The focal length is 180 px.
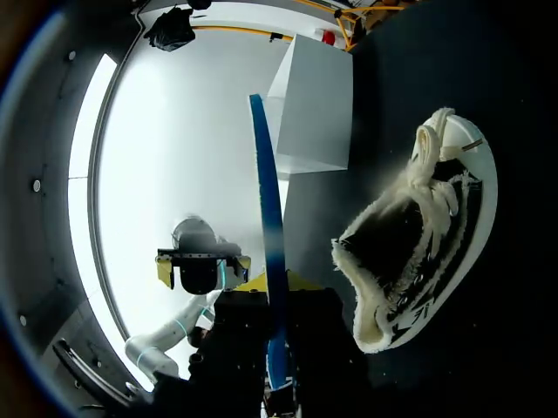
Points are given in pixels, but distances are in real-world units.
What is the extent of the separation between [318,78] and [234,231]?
1489 millimetres

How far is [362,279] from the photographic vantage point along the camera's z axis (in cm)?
9.2

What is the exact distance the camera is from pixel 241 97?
1.395 m

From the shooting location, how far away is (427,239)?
8.6cm

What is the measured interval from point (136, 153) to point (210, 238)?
1.611 metres

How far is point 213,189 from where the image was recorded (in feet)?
4.915

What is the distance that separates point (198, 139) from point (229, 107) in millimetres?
389

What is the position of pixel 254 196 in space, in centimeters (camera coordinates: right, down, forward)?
(-22.8, -9.5, 159.8)

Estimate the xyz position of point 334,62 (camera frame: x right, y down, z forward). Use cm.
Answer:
(11.4, -30.6, 28.6)

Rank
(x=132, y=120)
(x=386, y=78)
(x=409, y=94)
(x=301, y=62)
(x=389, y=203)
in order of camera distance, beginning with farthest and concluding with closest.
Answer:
(x=132, y=120) > (x=301, y=62) > (x=386, y=78) > (x=409, y=94) > (x=389, y=203)

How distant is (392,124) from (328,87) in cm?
15.4

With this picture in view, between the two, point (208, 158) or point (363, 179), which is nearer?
point (363, 179)

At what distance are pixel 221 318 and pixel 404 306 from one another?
0.378 ft

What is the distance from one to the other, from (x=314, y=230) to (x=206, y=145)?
1.329m

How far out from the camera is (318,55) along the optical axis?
27.6 cm

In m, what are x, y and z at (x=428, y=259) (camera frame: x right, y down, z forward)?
(0.096, 0.034, 0.087)

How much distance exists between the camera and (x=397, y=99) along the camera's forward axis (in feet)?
0.643

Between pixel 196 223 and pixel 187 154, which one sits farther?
pixel 187 154

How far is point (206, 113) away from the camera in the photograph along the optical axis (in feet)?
4.436

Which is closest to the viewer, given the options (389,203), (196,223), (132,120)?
(389,203)

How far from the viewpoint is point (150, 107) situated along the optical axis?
46.85 inches

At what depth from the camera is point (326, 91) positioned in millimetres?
293
